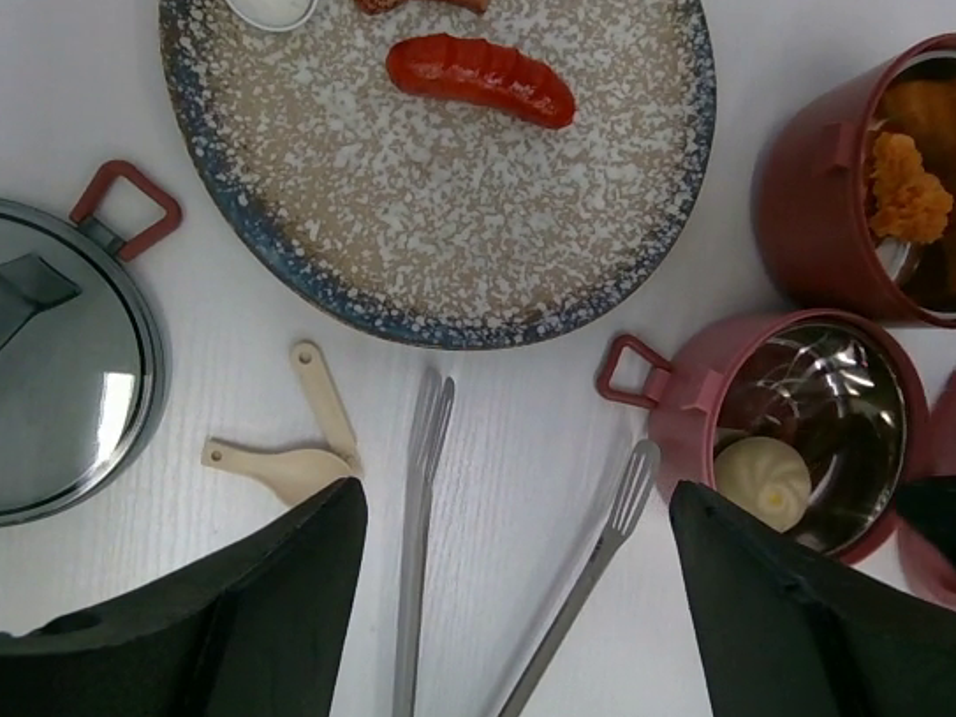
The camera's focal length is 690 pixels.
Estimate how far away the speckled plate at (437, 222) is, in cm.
34.8
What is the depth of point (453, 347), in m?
0.34
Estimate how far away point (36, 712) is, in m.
0.05
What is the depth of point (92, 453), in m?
0.31
